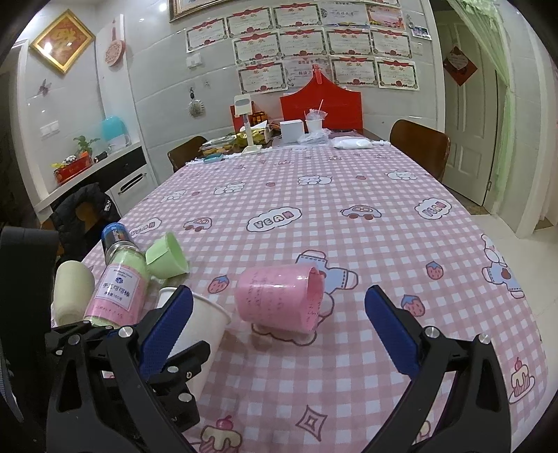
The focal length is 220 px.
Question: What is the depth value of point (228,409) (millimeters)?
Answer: 130 millimeters

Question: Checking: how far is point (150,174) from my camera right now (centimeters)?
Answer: 142.5 centimeters

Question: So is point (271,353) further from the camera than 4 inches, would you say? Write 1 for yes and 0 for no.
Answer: 1

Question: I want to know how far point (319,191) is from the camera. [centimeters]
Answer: 43.2 centimeters

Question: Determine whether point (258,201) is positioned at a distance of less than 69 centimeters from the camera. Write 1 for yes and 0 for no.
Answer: 1

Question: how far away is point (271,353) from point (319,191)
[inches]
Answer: 13.0 inches

